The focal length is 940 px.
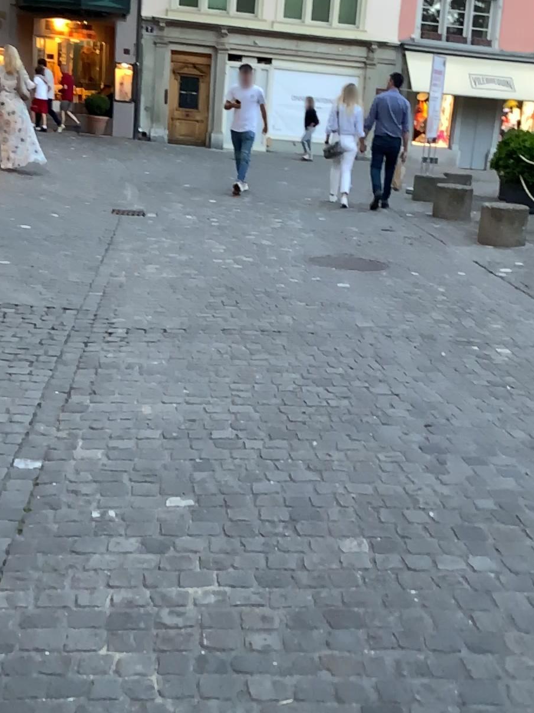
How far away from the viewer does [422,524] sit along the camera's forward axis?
9.72 feet

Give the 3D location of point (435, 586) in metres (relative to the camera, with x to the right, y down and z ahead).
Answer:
(0.46, 0.63, 2.59)

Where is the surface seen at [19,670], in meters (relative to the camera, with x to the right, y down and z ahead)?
(-0.55, 0.70, 2.16)

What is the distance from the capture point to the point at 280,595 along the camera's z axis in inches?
98.5

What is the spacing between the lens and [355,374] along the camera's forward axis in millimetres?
4473

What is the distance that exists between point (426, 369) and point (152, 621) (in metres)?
2.59

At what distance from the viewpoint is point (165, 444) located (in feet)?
11.5

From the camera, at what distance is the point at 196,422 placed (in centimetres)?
373

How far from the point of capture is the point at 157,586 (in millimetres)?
2527

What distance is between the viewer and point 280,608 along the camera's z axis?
8.00ft

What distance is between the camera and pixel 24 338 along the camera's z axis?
4727mm

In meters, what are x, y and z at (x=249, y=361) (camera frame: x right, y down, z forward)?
(-0.08, 0.02, 4.56)

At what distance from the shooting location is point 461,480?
3337 millimetres
